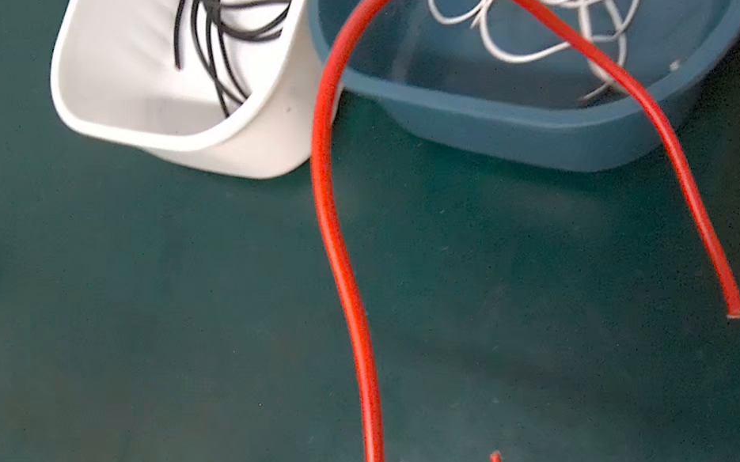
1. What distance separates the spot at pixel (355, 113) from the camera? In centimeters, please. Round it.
30cm
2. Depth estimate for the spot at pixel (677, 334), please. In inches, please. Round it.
8in
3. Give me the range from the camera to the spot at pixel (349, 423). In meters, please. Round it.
0.24m
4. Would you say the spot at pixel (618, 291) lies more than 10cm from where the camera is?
yep
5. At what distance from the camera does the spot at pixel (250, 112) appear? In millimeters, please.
240mm
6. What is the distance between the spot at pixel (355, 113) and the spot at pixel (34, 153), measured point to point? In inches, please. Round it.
11in
